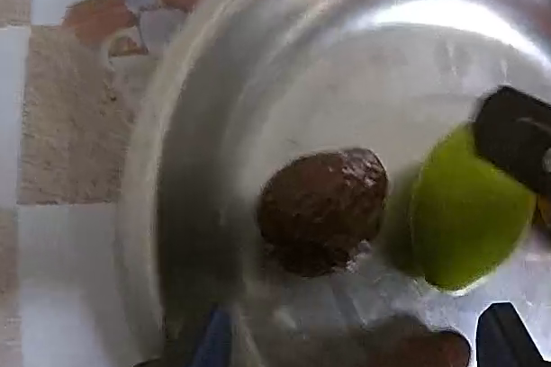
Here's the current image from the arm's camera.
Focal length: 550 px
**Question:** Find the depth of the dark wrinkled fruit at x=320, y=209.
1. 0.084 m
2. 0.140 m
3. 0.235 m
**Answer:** 2.

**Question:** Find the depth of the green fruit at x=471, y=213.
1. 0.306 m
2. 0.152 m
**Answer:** 2.

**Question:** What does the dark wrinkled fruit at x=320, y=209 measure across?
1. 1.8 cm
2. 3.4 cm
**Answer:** 2.

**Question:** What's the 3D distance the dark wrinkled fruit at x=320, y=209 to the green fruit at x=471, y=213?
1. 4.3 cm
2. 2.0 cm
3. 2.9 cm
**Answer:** 1.

